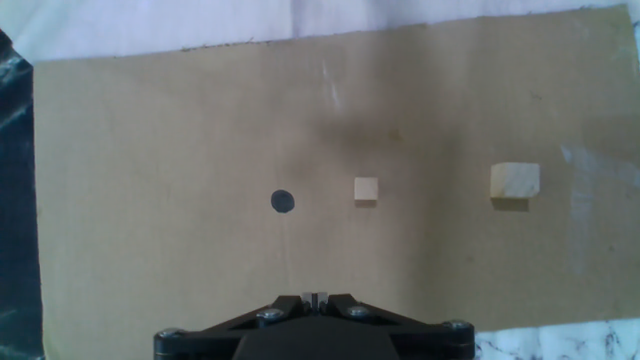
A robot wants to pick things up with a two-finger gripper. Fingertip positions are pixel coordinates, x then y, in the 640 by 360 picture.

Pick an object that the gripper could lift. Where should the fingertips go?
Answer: [[507, 158], [513, 204]]

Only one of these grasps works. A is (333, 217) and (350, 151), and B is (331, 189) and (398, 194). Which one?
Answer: B

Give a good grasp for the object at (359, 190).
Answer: [[344, 188], [387, 189]]

